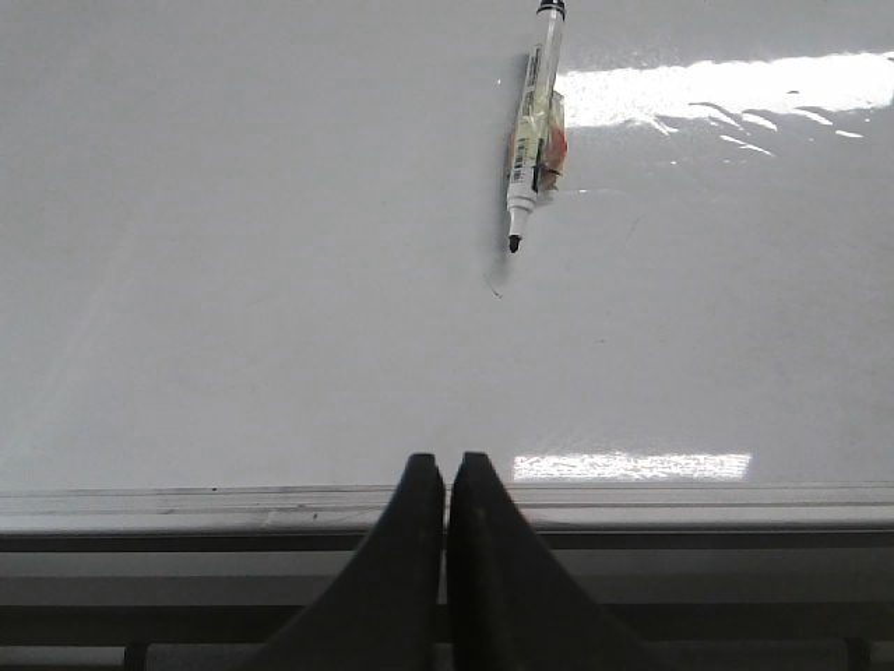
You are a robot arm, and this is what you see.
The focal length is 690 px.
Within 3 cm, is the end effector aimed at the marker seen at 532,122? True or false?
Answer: false
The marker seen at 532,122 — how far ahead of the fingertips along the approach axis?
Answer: 0.252 m
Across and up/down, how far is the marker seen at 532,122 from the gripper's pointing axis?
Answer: right: 0.046 m / up: 0.038 m
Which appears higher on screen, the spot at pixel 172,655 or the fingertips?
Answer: the fingertips
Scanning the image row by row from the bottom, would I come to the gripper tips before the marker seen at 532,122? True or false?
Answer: true
